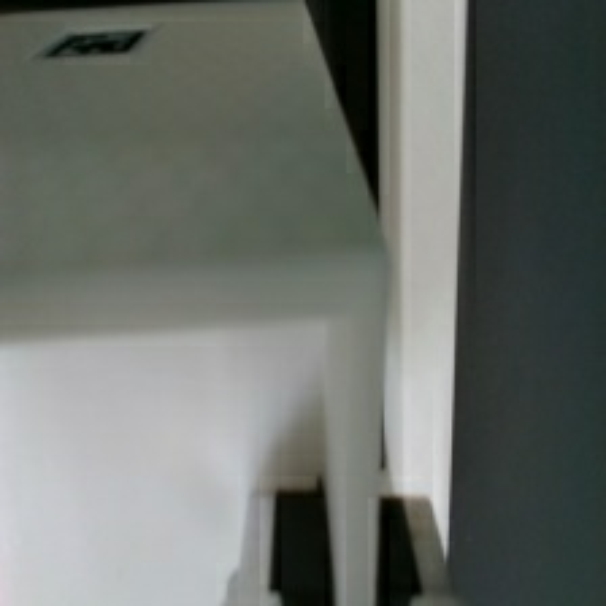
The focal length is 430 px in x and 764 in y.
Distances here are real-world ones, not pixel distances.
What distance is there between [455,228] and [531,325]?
0.075 m

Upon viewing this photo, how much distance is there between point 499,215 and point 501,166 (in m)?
0.012

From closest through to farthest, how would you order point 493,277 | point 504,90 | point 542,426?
point 504,90, point 493,277, point 542,426

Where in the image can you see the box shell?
(163, 244)

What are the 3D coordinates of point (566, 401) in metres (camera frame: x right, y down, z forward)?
(0.128, 0.029, 0.212)

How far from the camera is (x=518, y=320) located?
0.197 meters

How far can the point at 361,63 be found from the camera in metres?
0.160

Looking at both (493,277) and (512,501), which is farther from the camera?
(512,501)

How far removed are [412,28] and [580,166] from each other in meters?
0.098

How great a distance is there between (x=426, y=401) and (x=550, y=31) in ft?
0.307

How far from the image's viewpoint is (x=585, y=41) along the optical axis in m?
0.167

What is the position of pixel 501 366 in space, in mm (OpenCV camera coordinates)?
(92, 18, 203)

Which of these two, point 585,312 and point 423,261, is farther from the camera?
point 585,312

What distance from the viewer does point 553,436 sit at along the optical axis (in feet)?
0.711

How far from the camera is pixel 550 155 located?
178mm

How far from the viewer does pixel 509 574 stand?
238mm

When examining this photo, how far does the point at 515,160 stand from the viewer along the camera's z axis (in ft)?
0.582

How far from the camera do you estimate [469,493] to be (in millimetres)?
220
